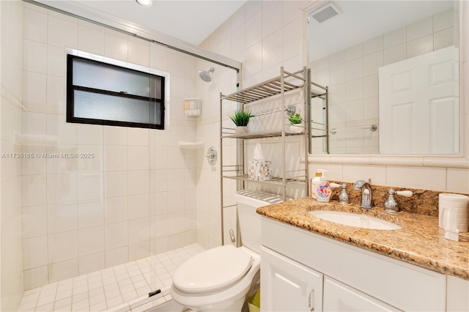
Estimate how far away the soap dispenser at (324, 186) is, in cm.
106.5
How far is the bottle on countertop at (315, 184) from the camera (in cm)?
111.4
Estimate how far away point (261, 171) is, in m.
1.39
